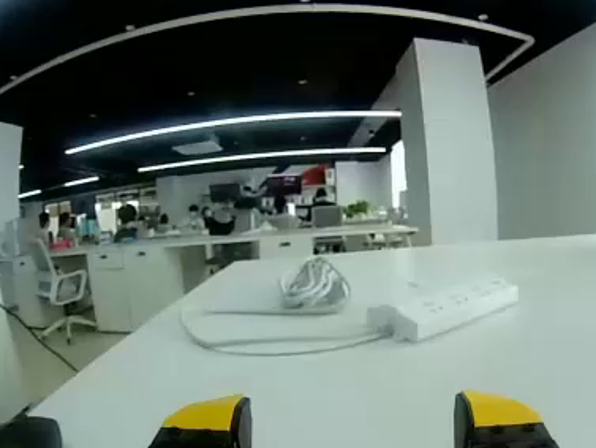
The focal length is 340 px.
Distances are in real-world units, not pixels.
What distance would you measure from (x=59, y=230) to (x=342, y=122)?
13.118ft

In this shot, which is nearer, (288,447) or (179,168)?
(288,447)

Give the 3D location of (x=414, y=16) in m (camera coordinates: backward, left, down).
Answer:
(-2.395, -0.962, -1.855)

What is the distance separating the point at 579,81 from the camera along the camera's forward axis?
6.097ft

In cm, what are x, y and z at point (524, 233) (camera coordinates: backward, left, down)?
(-282.0, -228.6, 7.8)

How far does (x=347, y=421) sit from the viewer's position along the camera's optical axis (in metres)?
0.197

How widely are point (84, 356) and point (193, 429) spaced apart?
2588 millimetres

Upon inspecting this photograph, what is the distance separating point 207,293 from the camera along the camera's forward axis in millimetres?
589

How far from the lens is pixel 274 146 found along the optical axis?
483.8 centimetres

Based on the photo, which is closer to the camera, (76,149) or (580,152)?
(580,152)

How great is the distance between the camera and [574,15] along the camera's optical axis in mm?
1674

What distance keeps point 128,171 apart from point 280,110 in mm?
2599

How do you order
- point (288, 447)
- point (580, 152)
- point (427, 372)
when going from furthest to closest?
point (580, 152), point (427, 372), point (288, 447)

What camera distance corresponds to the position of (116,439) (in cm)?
17.3

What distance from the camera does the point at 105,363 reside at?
29.5cm

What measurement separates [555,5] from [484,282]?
3.097 m

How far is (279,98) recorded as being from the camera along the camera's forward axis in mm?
4415

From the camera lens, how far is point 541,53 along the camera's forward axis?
225.5 cm

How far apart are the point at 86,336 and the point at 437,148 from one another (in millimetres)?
3602

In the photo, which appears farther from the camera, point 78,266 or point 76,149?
point 76,149

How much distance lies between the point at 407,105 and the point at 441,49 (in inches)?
28.69

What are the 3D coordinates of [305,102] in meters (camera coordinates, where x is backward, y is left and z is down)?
(-4.472, -0.078, -1.712)

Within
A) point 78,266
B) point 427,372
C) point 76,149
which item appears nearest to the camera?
point 427,372
